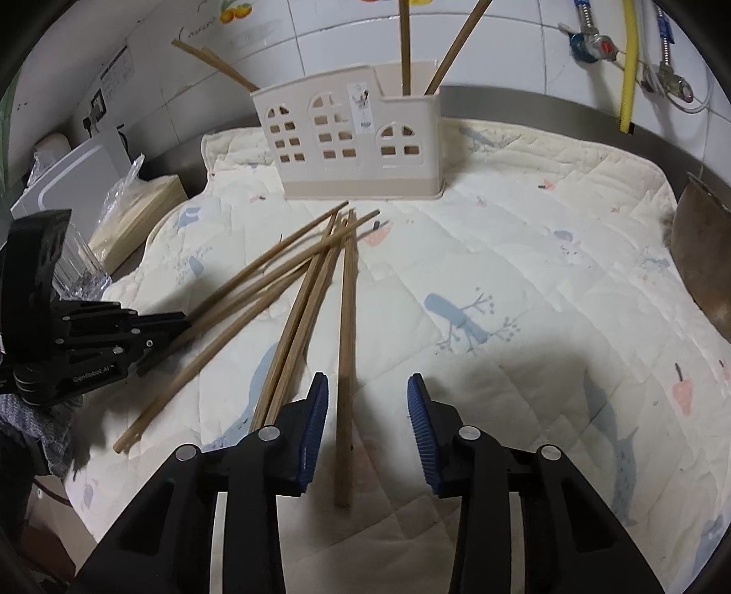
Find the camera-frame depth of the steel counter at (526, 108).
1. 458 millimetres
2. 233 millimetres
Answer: 2
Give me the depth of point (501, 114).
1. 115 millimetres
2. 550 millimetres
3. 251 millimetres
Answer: 3
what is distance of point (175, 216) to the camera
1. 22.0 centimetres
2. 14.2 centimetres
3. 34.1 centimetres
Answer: 3
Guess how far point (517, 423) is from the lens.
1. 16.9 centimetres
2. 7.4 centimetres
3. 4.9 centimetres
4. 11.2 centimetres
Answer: 4
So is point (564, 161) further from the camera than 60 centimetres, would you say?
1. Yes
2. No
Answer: 2
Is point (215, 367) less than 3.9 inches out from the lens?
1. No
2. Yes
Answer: 1
